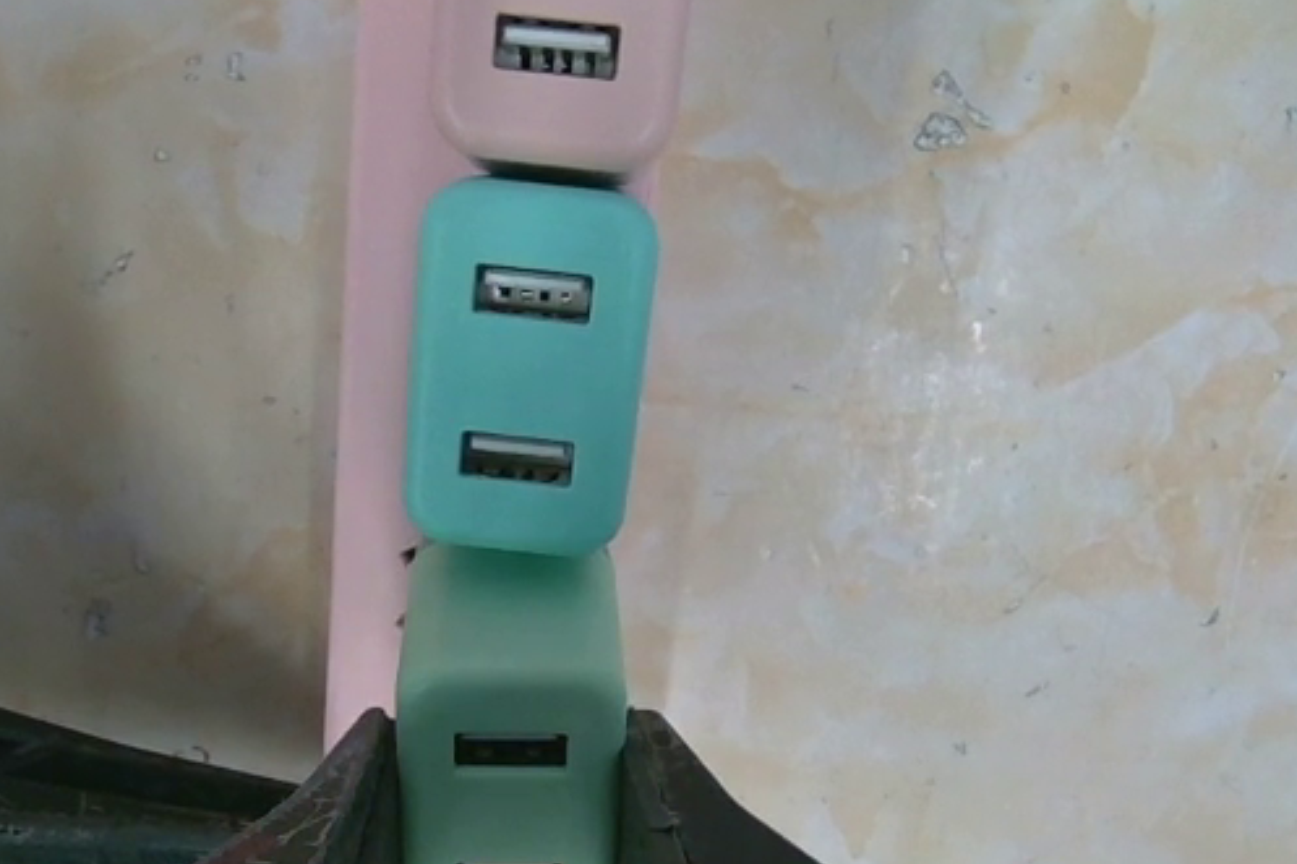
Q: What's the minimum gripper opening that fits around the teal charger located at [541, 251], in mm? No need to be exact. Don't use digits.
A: twenty-five millimetres
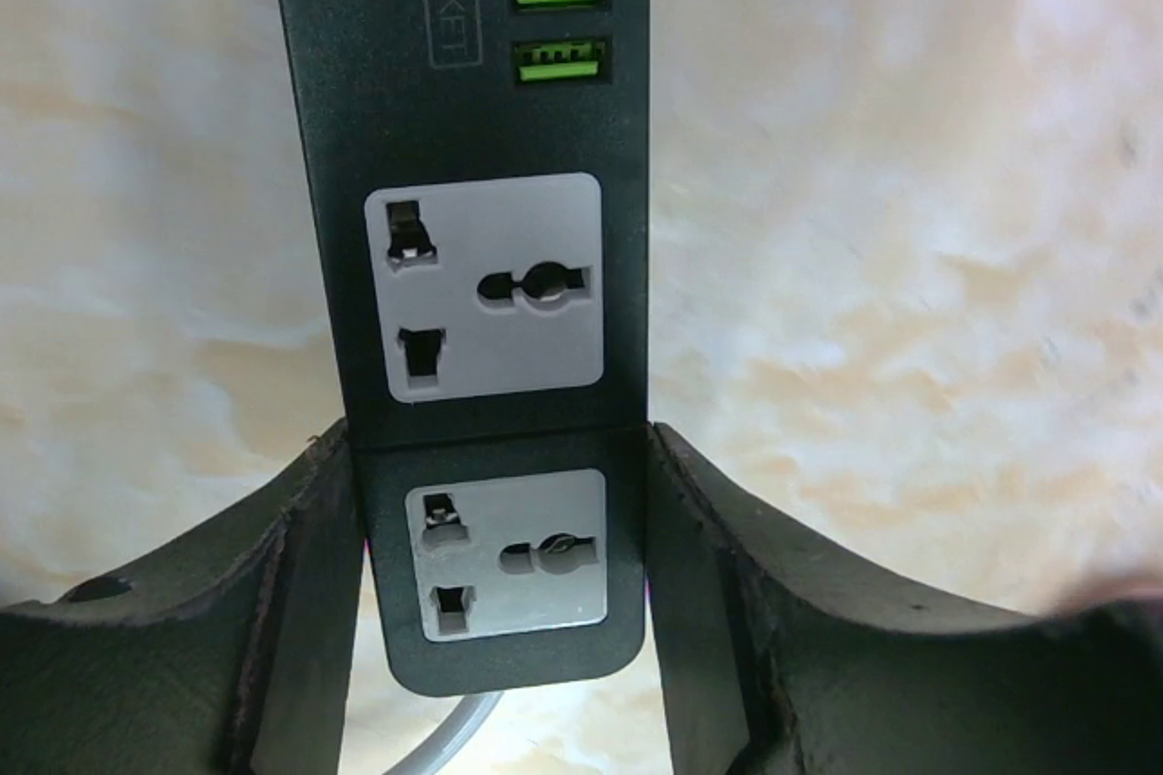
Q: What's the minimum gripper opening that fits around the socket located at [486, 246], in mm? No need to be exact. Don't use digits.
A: thirty-four millimetres
